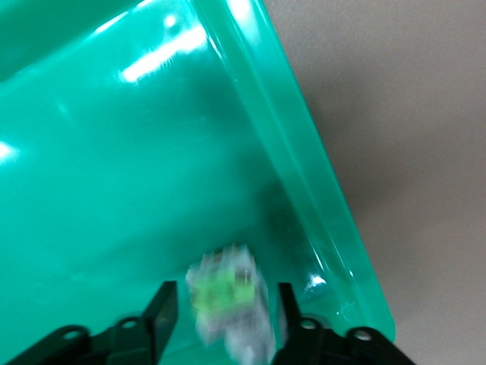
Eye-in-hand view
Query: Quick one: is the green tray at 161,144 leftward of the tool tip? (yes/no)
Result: Yes
